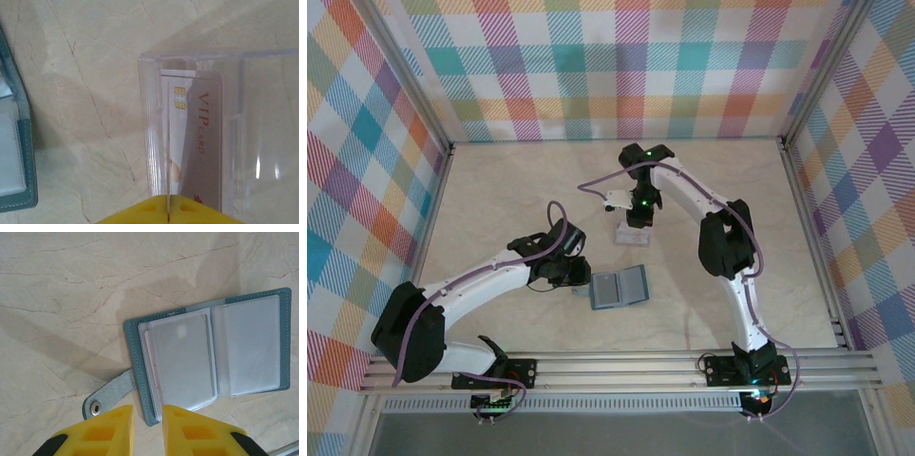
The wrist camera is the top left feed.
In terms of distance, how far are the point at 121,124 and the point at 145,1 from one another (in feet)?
0.257

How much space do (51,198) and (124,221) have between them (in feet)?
0.468

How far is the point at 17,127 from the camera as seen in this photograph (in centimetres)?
16.3

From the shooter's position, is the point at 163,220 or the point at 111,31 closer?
the point at 163,220

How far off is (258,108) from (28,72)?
153 millimetres

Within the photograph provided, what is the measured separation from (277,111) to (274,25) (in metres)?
0.051

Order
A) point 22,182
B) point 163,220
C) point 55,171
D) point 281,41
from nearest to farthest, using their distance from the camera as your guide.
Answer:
point 163,220 < point 281,41 < point 22,182 < point 55,171

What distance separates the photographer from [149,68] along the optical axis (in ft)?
0.501

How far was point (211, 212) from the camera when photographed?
7.4 cm

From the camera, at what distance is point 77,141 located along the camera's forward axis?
0.174 meters

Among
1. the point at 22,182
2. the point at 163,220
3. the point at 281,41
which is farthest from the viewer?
the point at 22,182

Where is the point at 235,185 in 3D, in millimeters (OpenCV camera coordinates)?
(60, 52, 165)

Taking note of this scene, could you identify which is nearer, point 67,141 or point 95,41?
point 95,41

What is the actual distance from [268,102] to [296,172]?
0.173ft

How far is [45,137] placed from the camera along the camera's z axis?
0.582 feet

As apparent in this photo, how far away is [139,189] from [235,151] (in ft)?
0.239

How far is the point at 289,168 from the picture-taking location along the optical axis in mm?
154

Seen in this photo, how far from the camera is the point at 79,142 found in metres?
0.174

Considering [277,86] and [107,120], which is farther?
[107,120]

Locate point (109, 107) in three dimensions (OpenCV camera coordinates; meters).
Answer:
(-0.026, -0.003, 0.164)

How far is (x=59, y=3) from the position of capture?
0.152 m

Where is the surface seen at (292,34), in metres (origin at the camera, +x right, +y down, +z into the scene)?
(0.082, -0.045, 0.134)

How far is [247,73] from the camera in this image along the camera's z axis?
14.4cm
